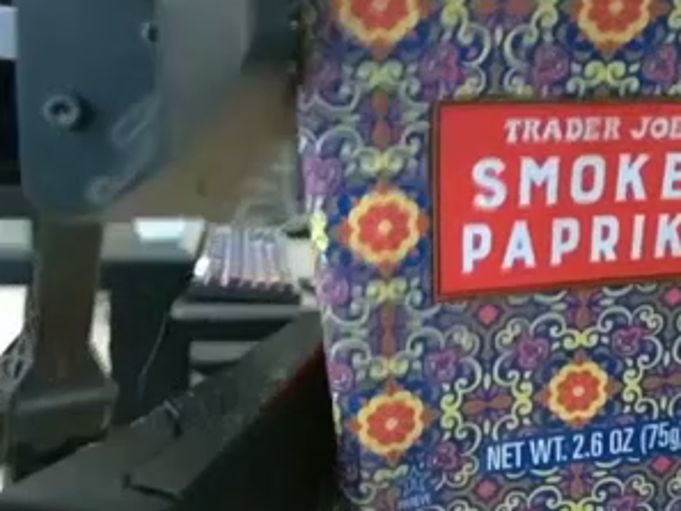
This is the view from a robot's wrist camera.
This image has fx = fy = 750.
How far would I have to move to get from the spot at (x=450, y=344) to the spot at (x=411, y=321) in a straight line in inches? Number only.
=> 0.2
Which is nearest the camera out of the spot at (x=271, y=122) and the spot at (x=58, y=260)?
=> spot at (x=271, y=122)
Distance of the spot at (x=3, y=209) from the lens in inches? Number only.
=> 5.5
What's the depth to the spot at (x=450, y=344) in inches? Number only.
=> 3.0
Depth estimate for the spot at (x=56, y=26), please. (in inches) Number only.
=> 4.5
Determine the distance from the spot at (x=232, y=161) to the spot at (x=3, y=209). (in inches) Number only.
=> 2.7
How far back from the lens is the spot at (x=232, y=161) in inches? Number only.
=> 3.5
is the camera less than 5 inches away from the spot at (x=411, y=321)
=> Yes
